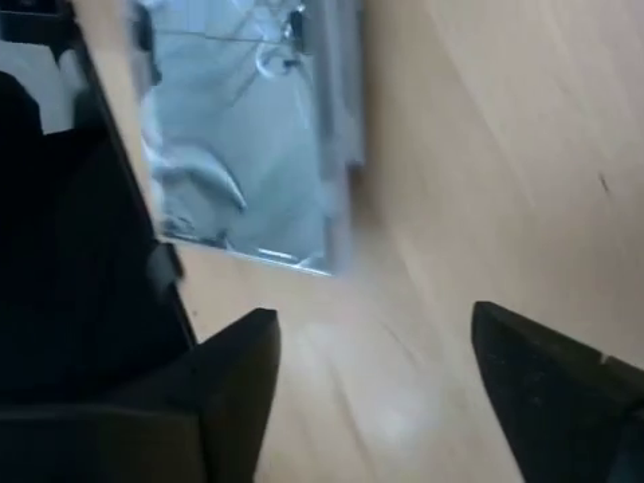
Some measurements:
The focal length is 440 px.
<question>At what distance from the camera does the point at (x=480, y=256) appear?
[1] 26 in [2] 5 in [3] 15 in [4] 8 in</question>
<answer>[2] 5 in</answer>
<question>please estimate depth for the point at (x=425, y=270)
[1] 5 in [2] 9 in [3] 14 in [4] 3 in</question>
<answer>[1] 5 in</answer>
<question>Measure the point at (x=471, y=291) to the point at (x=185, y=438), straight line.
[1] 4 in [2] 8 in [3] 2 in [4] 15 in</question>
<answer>[1] 4 in</answer>
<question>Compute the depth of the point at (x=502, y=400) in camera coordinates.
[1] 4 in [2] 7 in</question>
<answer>[1] 4 in</answer>
